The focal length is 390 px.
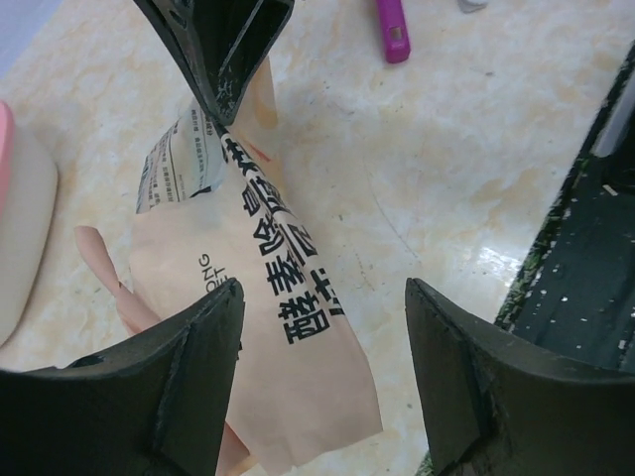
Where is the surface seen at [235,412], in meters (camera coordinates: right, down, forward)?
(-0.038, 0.076, 0.170)

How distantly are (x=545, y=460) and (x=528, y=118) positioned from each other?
0.295 metres

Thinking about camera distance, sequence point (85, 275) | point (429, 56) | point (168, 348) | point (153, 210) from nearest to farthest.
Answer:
point (168, 348)
point (153, 210)
point (429, 56)
point (85, 275)

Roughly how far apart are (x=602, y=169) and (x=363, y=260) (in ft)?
0.585

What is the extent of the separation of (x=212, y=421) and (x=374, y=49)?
350 mm

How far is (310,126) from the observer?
0.355 m

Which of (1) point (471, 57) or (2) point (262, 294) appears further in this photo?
(1) point (471, 57)

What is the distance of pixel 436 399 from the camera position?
108 mm

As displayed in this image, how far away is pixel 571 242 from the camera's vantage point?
0.257m

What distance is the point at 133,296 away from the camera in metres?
0.215

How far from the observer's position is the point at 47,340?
14.43 inches

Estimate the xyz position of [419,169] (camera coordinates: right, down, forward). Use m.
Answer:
(0.077, -0.056, 0.309)

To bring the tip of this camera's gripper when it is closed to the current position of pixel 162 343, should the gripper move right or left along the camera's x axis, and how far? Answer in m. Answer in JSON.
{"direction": "left", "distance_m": 0.037}

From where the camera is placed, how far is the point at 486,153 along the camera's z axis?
0.974 ft

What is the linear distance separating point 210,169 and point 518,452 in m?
0.229

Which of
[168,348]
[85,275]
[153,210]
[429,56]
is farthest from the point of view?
[85,275]

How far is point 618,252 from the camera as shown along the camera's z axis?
0.807 ft

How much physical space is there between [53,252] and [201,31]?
33.6cm

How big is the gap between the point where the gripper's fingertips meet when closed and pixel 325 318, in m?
0.038

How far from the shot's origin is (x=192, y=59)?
0.190m

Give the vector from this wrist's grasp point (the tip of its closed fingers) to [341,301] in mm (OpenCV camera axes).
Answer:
(14, 29, 144)

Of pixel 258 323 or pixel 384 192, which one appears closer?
pixel 258 323

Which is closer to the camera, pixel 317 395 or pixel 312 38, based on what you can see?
pixel 317 395

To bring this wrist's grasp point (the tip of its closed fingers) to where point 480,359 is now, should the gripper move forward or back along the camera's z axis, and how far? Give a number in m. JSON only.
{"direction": "back", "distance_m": 0.072}

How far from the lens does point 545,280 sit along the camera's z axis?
255 millimetres

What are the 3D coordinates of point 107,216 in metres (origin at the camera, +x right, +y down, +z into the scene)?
(-0.220, -0.023, 0.395)

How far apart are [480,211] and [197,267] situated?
7.92 inches
